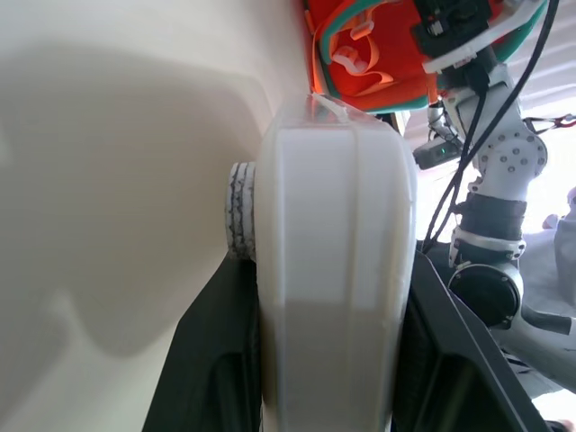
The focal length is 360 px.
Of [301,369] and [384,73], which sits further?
[384,73]

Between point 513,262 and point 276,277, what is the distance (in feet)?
1.143

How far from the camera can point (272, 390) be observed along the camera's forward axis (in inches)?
2.53

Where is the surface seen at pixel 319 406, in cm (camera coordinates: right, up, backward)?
(0.6, -3.4, -6.4)

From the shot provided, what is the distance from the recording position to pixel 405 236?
0.058 meters

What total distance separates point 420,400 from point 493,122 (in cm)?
32.0

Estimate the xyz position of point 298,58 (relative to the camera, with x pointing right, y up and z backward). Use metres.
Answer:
(0.011, 0.161, -0.355)

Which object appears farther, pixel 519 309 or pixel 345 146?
pixel 519 309

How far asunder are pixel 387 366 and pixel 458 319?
0.58 inches

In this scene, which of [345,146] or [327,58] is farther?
[327,58]

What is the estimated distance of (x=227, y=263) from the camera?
0.073 metres

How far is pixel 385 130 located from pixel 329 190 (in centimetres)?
1.5

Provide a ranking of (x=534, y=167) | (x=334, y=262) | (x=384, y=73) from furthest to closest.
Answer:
(x=384, y=73) > (x=534, y=167) > (x=334, y=262)

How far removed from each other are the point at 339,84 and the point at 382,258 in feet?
1.433

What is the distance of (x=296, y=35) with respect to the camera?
355 millimetres

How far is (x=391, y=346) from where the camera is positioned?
0.199 ft

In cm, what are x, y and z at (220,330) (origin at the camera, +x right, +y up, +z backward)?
(-1.1, -1.8, -5.7)

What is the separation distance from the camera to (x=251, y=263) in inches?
2.85

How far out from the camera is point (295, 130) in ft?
0.198

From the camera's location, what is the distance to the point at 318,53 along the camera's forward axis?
0.419 meters

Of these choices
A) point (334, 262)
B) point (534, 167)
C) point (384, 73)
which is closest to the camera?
point (334, 262)

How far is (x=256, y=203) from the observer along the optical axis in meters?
0.060
